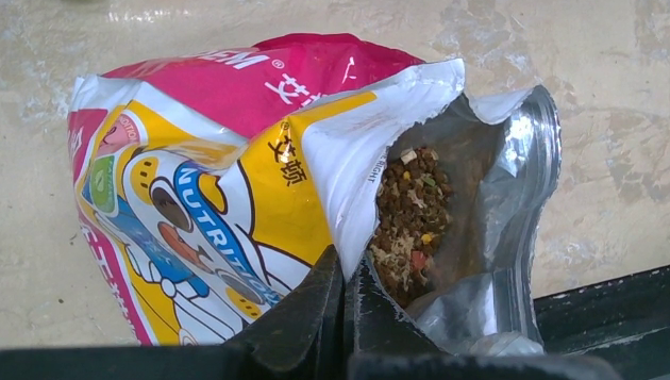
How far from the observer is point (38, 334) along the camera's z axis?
1.335 ft

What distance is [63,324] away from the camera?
16.08 inches

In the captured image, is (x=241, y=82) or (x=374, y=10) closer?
(x=241, y=82)

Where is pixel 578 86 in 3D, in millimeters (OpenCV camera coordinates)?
(249, -106, 445)

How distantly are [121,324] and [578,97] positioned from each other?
1.582 feet

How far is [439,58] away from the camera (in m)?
0.43

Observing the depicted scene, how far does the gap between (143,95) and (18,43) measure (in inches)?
6.05

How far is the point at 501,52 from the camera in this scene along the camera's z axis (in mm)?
435

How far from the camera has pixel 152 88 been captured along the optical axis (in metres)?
0.33

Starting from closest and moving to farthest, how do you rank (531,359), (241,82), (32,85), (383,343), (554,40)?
(531,359) → (383,343) → (241,82) → (32,85) → (554,40)

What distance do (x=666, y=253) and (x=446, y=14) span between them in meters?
0.35

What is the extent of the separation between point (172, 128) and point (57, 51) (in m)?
0.16

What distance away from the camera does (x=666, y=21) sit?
0.45 m

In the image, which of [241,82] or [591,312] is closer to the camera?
[241,82]

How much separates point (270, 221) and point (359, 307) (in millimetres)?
89

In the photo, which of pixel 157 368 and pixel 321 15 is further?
pixel 321 15

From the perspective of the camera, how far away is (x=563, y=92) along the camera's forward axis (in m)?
0.44

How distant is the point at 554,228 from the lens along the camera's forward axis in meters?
0.45

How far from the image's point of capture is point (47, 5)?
1.291ft

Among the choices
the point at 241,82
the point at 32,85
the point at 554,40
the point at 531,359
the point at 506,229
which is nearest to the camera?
the point at 531,359

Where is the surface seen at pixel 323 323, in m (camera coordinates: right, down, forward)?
(-0.002, 0.025, 0.087)

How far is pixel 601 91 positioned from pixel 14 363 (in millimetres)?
523

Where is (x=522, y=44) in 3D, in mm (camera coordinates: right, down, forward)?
(187, -145, 436)
